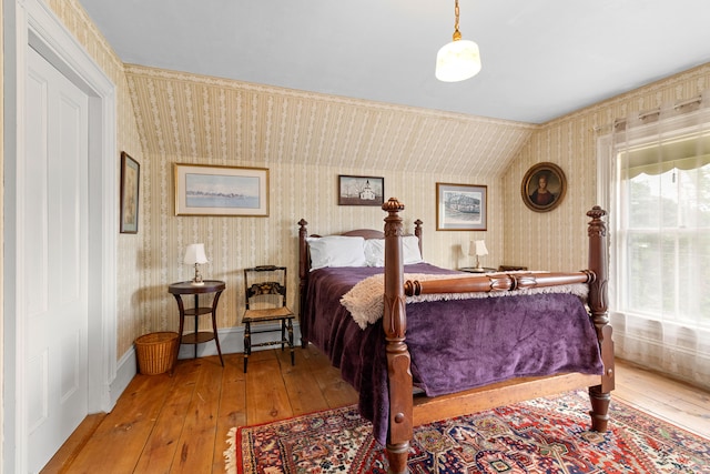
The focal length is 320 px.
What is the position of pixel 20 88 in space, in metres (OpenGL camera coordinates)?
(-1.31, 0.58, -1.27)

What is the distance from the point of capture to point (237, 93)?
2928 mm

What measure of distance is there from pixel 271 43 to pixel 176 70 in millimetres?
967

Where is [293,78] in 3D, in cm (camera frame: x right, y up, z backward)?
(-53, 136, -276)

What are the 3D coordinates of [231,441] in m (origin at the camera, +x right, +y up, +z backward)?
(-0.71, -1.17, -1.85)

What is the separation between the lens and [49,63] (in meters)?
1.74

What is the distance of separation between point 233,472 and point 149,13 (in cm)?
261

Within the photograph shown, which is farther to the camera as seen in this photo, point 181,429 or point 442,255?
point 442,255

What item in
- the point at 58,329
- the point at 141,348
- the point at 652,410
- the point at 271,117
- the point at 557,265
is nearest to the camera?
the point at 58,329

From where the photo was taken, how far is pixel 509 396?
173 centimetres

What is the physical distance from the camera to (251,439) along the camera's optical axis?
1872mm

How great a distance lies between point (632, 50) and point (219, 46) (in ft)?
9.82

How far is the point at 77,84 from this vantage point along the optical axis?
200cm

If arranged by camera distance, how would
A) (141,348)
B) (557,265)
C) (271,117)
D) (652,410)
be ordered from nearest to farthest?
(652,410), (141,348), (271,117), (557,265)

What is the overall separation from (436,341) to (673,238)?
101 inches

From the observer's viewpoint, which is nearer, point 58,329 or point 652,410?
point 58,329

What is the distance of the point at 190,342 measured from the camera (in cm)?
292

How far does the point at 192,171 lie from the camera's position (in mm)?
3287

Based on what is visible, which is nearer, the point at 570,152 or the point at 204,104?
the point at 204,104

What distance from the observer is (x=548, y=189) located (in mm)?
3840

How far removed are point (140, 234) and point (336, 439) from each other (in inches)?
99.1

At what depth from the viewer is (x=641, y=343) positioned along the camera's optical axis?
2.93 meters

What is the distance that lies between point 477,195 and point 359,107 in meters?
2.17
